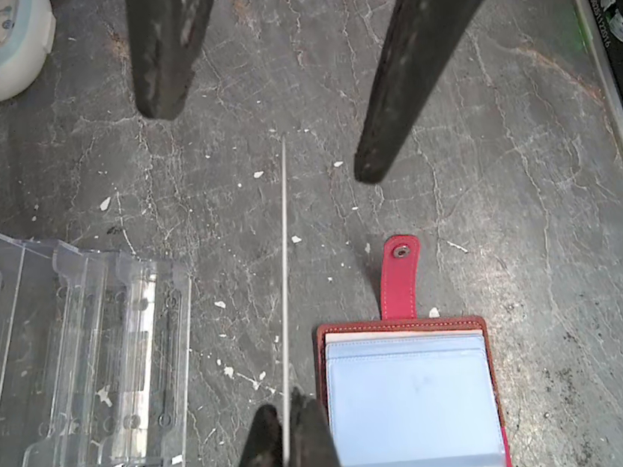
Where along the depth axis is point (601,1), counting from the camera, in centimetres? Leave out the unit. 39.0
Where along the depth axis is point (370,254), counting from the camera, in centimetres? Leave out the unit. 33.9
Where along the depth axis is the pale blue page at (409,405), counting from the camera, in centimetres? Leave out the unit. 30.7
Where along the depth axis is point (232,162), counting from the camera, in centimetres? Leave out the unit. 35.0
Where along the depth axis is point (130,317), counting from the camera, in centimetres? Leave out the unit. 31.8
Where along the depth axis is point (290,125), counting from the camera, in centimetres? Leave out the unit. 36.0
